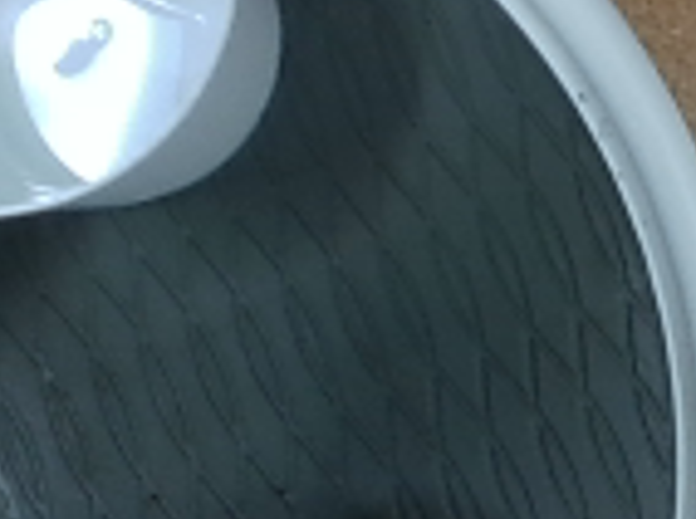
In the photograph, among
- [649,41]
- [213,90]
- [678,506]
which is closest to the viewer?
[213,90]

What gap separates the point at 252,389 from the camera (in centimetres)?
29.3

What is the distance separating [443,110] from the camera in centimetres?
29.1

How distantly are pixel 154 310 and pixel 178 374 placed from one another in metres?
0.013

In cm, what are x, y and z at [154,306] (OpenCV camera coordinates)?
(-3.7, 0.9, 29.5)

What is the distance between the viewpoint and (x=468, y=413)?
289 millimetres

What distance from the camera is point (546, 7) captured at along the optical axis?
283mm

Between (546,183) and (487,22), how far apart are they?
0.033 metres

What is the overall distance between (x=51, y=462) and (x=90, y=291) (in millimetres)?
34

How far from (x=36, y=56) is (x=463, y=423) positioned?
0.349ft

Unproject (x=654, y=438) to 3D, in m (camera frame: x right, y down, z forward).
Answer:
(0.059, 0.035, 0.285)

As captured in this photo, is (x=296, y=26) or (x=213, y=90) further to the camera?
(x=296, y=26)

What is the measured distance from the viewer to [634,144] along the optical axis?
280 mm

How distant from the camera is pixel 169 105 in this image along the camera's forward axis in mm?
285

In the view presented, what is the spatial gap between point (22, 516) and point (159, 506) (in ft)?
0.086

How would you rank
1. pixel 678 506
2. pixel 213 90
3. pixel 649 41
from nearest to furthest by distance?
1. pixel 213 90
2. pixel 678 506
3. pixel 649 41

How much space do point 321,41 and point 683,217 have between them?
3.07 inches

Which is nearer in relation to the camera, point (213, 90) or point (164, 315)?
point (213, 90)

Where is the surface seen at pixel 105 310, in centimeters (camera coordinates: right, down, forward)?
(-4.7, 1.0, 29.6)

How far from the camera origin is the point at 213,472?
0.293 metres

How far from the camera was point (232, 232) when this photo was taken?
29.4 cm

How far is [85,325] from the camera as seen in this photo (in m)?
0.296

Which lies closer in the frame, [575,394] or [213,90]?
[213,90]
